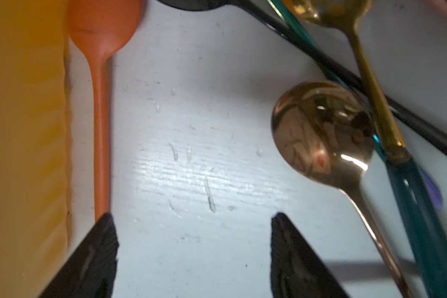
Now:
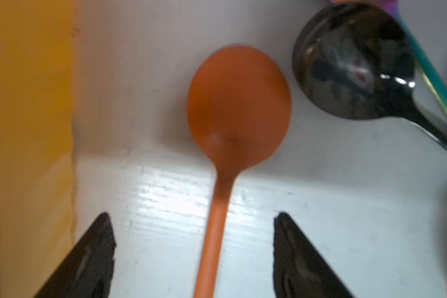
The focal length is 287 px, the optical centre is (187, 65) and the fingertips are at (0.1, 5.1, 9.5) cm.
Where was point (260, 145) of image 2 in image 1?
[116, 34]
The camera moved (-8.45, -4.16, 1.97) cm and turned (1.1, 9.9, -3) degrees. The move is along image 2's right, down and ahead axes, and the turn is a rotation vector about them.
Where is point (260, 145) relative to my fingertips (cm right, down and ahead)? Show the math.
Match in image 1: (116, 34)
Lens distortion: small
Corrected for the turn = (116, 34) rotated by (-1.1, -9.9, 3) degrees = (62, 33)
Shift in x = 62 - 260 = -198 px
Pixels from centre = 62 - 187 = -125 px
Depth = (focal length * move right - pixels from centre * move ahead) / shift = (287 * (-8.45) - (-125) * 1.97) / (-198) = (-2425.15 - (-246.25)) / (-198) = -2178.9 / (-198) = 11.0 cm
Right of the camera ~ 2.8 cm
Down from the camera ~ 2.9 cm
From the fingertips = (right, down, depth) - fingertips = (2.8, 2.9, 11.0) - (0.1, 5.1, 9.5) = (2.7, -2.2, 1.5) cm
Between the fingers? no
